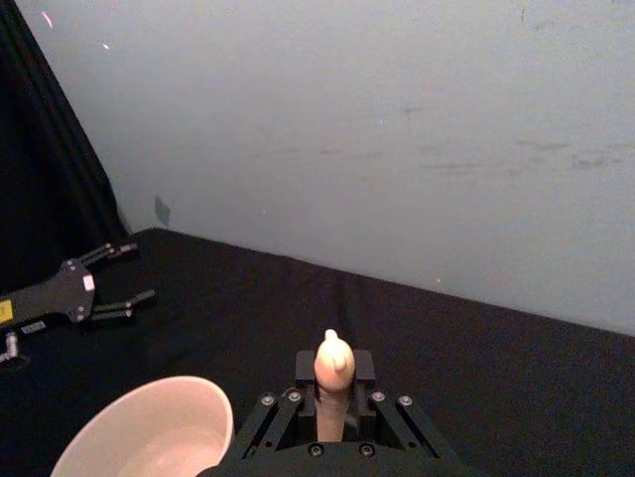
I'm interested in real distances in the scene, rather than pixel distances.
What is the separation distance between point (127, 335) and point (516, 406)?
477 millimetres

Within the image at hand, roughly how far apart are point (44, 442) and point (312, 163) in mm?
427

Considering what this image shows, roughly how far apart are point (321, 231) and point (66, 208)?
2.300 feet

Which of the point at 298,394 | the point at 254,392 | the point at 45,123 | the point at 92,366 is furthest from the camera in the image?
the point at 45,123

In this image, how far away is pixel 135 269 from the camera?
72.7 cm

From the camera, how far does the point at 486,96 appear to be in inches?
13.64

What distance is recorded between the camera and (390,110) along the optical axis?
1.345ft

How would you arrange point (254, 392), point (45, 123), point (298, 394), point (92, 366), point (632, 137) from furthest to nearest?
point (45, 123), point (92, 366), point (254, 392), point (632, 137), point (298, 394)

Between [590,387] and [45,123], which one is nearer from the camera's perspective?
[590,387]

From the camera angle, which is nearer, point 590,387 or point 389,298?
point 590,387

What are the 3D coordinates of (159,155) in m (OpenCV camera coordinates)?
(-0.299, -0.160, 0.745)

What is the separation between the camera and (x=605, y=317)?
0.372 m

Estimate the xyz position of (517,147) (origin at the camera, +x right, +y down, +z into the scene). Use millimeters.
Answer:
(183, -82, 351)

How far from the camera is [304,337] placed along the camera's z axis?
45.5cm

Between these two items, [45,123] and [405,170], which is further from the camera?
[45,123]

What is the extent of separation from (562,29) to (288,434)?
0.340 meters

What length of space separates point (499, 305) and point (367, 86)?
0.927 ft

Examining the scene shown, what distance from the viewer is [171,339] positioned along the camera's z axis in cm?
50.9

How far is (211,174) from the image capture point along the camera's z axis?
667 mm

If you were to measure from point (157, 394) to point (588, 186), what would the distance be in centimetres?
40.8

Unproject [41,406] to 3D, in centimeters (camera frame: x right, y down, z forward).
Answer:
(-31.5, 19.3, 44.5)

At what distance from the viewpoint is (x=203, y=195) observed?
714 millimetres

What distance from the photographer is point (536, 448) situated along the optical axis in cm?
29.3
